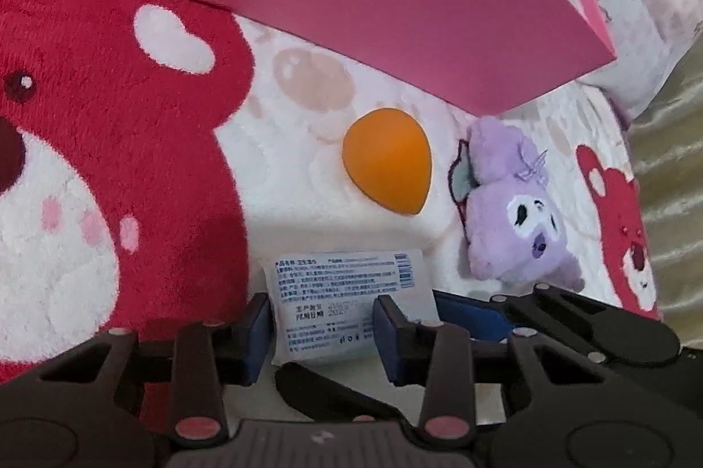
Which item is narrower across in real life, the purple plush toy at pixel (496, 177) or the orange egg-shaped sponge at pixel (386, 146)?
orange egg-shaped sponge

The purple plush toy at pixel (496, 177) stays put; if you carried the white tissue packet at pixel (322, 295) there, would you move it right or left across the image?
right

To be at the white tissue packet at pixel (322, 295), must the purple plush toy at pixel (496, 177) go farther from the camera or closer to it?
closer

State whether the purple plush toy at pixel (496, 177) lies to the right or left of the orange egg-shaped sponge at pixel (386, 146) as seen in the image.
right

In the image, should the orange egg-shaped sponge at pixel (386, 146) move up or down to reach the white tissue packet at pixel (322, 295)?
down

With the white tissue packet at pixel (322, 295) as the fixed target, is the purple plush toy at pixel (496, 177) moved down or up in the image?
down

